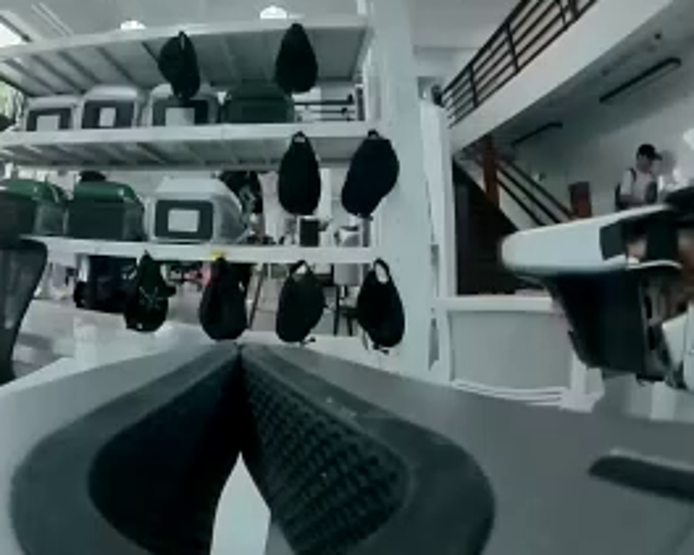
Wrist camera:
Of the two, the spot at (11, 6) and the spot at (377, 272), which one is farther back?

The spot at (11, 6).

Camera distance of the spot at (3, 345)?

1.02 meters.

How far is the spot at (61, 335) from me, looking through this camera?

1.31 meters.

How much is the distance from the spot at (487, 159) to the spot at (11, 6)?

6.16 meters.

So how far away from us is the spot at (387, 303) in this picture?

1.32 meters.

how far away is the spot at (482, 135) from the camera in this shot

5.83 meters.

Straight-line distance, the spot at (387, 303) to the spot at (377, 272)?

0.10 meters.

